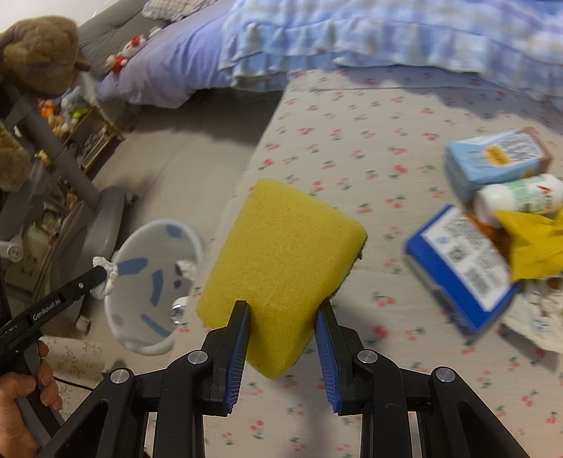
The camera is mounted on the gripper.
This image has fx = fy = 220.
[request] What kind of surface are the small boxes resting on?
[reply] A pale cloth with a small red print
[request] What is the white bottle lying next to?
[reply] A light blue box
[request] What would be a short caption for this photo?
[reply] Gripper at a yellow sponge
[request] What's the range from the camera to the yellow sponge at (282, 261) (metres)? Format: JSON
[reply] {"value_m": 0.116}
